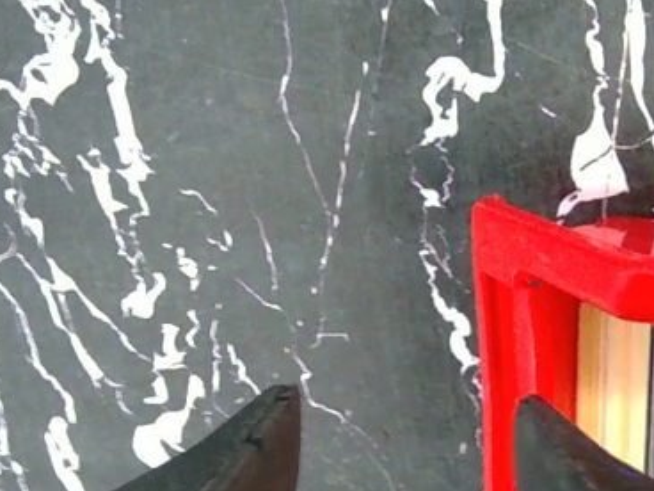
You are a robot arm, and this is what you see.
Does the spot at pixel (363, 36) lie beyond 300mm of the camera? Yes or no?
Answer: no
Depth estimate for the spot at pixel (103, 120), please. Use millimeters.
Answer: about 256mm
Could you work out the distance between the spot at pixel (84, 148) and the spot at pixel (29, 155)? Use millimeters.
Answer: about 25mm
